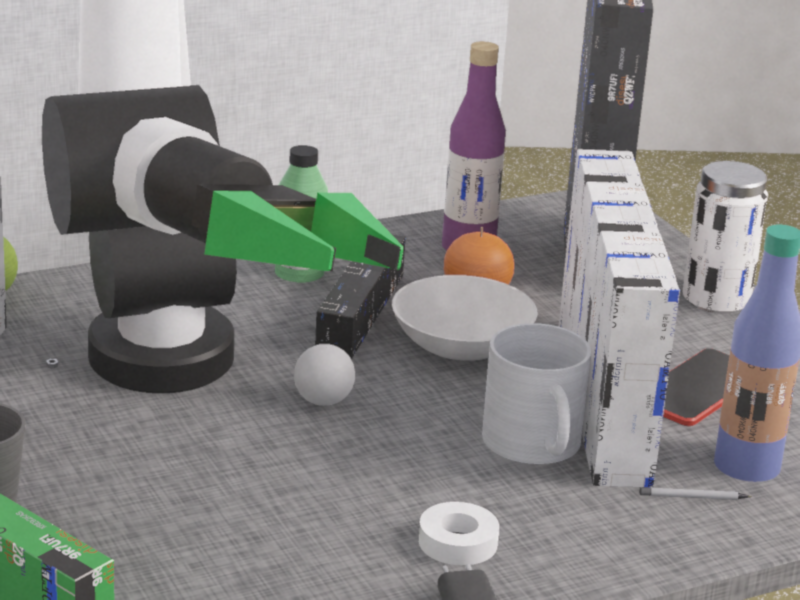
distance from camera to pixel [595, 32]?
A. 13.4 feet
B. 6.3 feet
B.
Work out how far pixel [251, 263] is from the camera's viewpoint.
A. 30.6 feet
B. 6.8 feet
C. 14.4 feet
D. 64.9 feet
B.
Roughly how far is the mug located at [536, 398] from pixel [324, 385] in the actual scene?
A. 0.7 feet
B. 1.0 feet
C. 0.4 feet
A.
If you measured straight from the bottle located at [475, 152] to the plug located at [465, 585] with a ruler, what would you get?
A. 10.5 feet
B. 6.2 feet
C. 2.1 feet
D. 3.7 feet
C.
distance from camera to the bottle located at [475, 152]?
A. 2.3 feet
B. 6.8 feet
C. 3.9 feet
D. 11.7 feet
B.
Where along the depth axis is the plug located at [465, 585], counting from the camera?
A. 10.4 feet
B. 5.0 feet
B.
